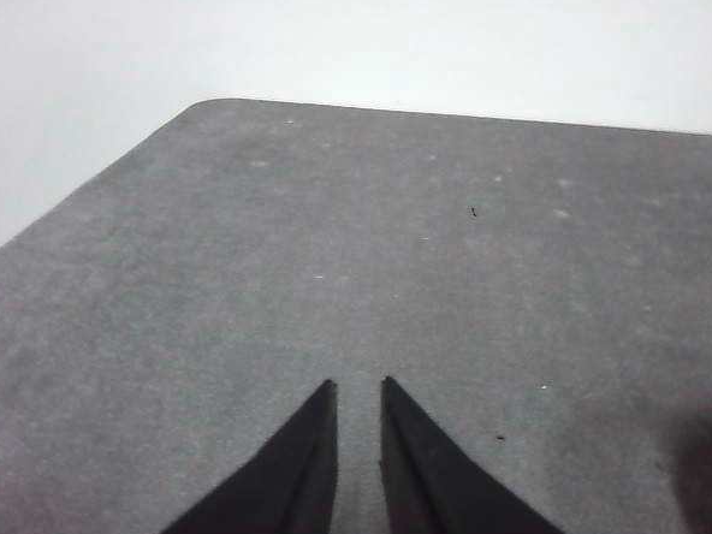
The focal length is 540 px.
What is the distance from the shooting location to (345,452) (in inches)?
10.03

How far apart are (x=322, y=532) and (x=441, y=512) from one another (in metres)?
0.039

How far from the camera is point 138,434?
0.848 ft

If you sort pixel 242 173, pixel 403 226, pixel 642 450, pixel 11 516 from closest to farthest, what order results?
pixel 11 516 → pixel 642 450 → pixel 403 226 → pixel 242 173

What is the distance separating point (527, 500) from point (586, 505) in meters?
0.025

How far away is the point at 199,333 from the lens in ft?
1.055

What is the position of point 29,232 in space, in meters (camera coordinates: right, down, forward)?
(-0.243, -0.026, 0.410)

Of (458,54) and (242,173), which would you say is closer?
(242,173)

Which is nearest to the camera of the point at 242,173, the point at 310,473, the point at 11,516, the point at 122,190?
the point at 310,473

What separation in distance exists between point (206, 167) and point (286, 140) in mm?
111

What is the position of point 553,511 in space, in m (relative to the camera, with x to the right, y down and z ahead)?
(0.084, 0.104, 0.233)

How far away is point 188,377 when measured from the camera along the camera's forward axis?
29.1 cm

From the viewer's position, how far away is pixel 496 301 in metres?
0.362

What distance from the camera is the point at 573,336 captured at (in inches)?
13.17

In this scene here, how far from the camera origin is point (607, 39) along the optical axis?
0.637 m

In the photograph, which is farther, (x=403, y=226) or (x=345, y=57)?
(x=345, y=57)

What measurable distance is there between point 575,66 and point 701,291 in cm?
37.7

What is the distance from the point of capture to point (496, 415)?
0.277 m

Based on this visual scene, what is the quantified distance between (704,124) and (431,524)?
772mm

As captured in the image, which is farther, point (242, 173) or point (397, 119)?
point (397, 119)

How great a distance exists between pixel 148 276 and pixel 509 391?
0.242 meters

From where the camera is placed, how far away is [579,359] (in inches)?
12.49

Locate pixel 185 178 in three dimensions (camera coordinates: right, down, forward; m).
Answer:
(-0.157, -0.081, 0.504)
